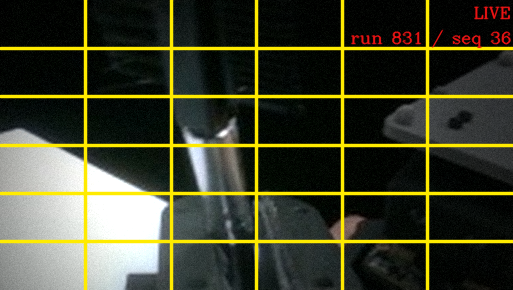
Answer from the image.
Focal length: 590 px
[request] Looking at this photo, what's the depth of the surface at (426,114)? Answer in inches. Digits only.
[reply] 7.8
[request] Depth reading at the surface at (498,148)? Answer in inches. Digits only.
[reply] 7.2
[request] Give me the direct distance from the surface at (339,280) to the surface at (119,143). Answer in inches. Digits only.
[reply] 47.8
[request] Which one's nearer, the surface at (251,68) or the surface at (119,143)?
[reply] surface at (251,68)
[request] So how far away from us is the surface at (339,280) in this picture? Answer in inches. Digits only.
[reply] 3.1
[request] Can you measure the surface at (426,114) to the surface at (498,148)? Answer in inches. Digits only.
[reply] 1.0
